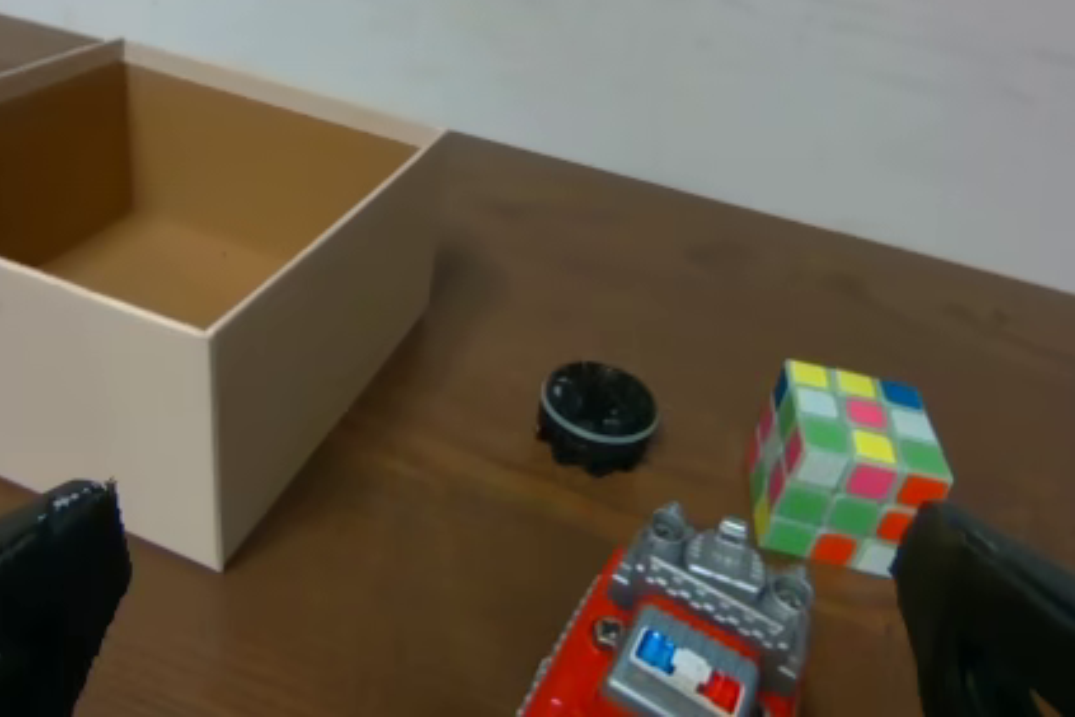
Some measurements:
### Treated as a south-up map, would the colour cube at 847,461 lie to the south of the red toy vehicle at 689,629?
Yes.

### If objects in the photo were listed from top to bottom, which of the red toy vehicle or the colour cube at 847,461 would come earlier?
The colour cube.

